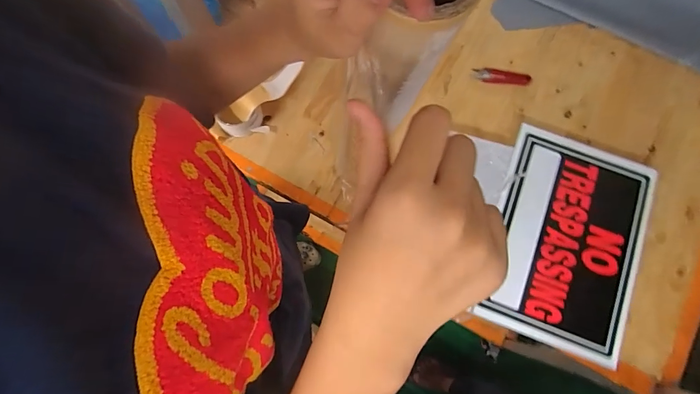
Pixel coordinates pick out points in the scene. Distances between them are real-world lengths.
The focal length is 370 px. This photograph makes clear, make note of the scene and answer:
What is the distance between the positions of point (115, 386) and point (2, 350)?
0.163ft

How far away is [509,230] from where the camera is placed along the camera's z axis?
638 mm

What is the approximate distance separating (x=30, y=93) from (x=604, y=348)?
0.77 metres

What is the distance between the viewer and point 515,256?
63.1 cm

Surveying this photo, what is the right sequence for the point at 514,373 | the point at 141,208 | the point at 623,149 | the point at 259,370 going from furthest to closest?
the point at 514,373 → the point at 623,149 → the point at 259,370 → the point at 141,208

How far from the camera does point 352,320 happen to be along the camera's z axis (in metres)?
0.19

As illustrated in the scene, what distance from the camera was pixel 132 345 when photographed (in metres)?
0.18

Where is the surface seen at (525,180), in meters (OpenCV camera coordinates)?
(0.311, -0.029, 0.664)

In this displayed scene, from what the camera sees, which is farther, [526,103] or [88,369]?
[526,103]

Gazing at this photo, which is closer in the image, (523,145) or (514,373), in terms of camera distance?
(523,145)

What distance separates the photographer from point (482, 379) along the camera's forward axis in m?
1.24

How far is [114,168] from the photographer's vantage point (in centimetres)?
18.8

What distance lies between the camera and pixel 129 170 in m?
0.20

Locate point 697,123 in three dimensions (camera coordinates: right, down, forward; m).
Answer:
(0.702, -0.148, 0.756)

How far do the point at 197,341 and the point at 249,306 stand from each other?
0.145ft

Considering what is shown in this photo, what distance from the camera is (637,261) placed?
0.63m

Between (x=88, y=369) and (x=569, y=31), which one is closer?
(x=88, y=369)

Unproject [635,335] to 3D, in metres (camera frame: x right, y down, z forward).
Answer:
(0.498, 0.241, 0.652)

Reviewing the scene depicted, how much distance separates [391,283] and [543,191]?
0.58m

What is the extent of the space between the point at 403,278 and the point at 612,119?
0.79 metres

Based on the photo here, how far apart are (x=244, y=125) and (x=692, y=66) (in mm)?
957

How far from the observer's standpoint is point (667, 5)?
0.82 meters

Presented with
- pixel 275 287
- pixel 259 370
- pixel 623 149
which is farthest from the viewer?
pixel 623 149
